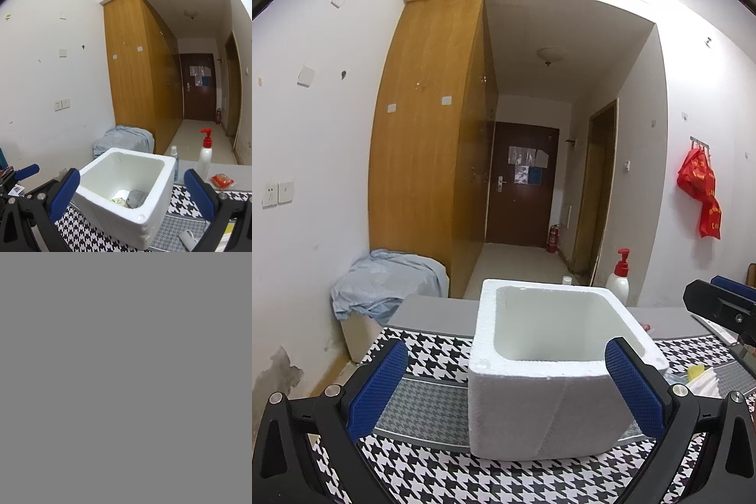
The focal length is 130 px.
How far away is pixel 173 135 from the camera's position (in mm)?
2432

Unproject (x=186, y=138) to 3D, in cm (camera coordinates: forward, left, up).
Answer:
(234.0, -125.1, -23.8)

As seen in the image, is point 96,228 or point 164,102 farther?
point 164,102

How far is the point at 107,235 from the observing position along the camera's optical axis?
223 mm

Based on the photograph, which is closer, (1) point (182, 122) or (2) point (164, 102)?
(2) point (164, 102)

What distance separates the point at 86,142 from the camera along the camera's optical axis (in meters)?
1.36

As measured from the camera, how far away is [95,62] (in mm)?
1353

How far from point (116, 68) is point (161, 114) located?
0.85 metres

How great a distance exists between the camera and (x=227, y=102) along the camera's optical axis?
2.12m

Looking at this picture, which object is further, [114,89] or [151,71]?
[114,89]

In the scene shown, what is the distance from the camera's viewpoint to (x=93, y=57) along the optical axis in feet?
4.36

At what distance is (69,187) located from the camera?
85 mm

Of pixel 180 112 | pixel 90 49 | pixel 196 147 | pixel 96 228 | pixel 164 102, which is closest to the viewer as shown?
pixel 96 228

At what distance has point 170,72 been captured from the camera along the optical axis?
211.7 centimetres

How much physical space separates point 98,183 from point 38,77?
105.8cm

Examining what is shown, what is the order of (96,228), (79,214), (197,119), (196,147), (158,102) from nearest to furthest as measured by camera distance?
(96,228)
(79,214)
(158,102)
(196,147)
(197,119)

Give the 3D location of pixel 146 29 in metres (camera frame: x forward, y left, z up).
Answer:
(1.162, -0.231, 1.187)

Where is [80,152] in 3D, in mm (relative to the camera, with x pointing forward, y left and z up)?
(1292, 502, -282)

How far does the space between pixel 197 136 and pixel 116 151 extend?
100.41 inches

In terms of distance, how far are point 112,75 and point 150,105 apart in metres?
0.64

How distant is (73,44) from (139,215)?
149.1cm

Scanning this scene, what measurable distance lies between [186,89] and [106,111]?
9.221 ft

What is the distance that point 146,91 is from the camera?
54.76 inches
